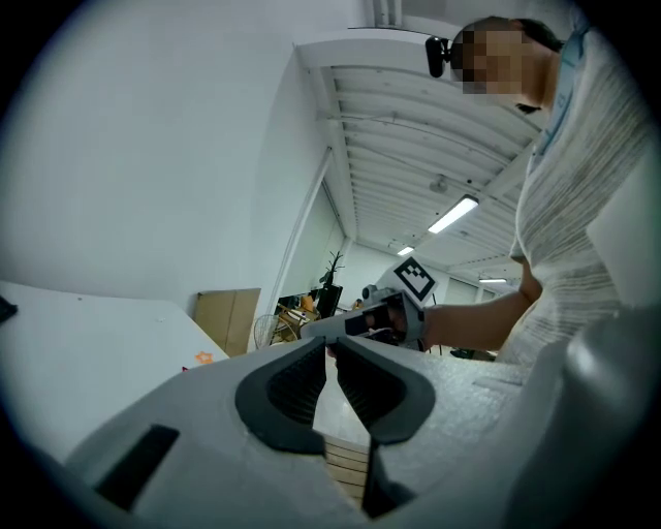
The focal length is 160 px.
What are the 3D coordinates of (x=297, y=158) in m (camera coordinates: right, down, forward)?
(-0.284, -0.891, 1.183)

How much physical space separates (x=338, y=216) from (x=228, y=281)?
3074 mm

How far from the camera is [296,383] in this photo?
0.073 m

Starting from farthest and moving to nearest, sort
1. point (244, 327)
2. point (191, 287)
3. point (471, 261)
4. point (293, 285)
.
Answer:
point (471, 261)
point (293, 285)
point (244, 327)
point (191, 287)

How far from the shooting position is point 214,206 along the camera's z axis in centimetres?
65.5

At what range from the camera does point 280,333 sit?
1.735 metres

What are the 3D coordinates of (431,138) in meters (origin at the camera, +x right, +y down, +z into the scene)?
(1.042, -1.282, 1.203)

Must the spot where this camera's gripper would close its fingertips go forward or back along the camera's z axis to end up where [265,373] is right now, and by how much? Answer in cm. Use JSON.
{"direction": "back", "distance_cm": 5.1}

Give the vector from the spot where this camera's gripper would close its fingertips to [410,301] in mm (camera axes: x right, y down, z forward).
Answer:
(86, -7, 60)

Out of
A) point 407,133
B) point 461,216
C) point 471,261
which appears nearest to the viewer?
point 407,133

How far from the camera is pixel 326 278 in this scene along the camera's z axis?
3.050 meters

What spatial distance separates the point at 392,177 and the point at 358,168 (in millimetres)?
526

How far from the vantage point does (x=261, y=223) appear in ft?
3.487

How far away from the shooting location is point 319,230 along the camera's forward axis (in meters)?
2.841

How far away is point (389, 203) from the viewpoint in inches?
107.87

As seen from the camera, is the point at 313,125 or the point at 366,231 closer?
the point at 313,125

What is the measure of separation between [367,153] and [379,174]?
41.3 centimetres

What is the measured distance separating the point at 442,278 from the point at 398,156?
5.174m

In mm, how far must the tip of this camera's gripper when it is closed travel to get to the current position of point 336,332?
57

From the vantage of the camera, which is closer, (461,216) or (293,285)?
(461,216)

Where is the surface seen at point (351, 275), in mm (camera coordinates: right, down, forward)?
(681, 444, 5090)

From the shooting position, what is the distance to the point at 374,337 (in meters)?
0.168

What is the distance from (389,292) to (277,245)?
1317 millimetres

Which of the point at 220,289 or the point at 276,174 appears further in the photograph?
the point at 276,174

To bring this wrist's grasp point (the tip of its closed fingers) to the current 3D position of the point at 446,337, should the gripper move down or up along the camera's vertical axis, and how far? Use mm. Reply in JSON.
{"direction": "down", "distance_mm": 51}

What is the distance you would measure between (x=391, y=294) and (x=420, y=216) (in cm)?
317.0

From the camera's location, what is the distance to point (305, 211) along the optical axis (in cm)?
159.0
